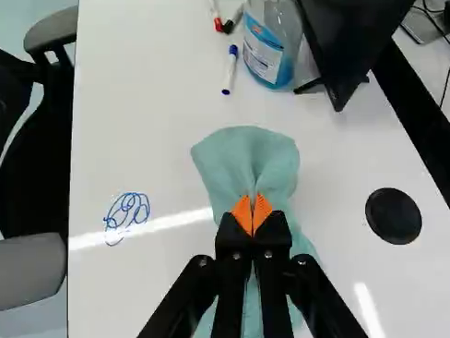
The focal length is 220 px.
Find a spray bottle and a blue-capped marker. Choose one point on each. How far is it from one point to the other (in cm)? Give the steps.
Spray bottle: at (274, 24), depth ≈ 32.7 cm
Blue-capped marker: at (230, 71), depth ≈ 43.9 cm
Difference in the image plane ≈ 7.8 cm
Depth difference = 43.9 - 32.7 = 11.2 cm
Total distance = √(difference in the image plane² + depth difference²) = √(7.8² + 11.2²) = 13.6 cm
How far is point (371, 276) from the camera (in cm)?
32.3
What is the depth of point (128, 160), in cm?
38.2
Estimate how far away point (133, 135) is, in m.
0.40
